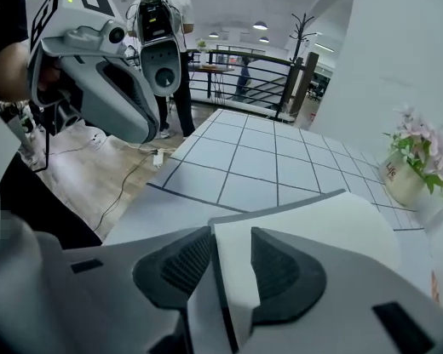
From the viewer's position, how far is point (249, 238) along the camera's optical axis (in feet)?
0.39

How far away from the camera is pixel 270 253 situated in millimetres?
79

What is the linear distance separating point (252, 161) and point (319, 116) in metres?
1.16

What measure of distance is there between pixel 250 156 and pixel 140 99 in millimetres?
163

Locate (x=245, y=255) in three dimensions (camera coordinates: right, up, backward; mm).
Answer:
(21, -73, -108)

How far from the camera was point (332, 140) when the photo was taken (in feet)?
0.87

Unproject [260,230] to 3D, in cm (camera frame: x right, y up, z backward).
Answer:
(3.3, -4.7, -10.5)

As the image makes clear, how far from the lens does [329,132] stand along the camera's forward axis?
0.69m

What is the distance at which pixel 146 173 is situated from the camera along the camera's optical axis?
1.16m

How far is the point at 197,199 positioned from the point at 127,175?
1.33 metres

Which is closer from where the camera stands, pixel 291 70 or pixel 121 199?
pixel 121 199

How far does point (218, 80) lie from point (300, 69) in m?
1.47

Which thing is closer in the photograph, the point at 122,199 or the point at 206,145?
the point at 206,145

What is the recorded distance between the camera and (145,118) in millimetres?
92

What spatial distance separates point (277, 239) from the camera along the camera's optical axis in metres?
0.09

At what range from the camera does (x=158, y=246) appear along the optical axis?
7.2 cm

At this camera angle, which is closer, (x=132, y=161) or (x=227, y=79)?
(x=132, y=161)
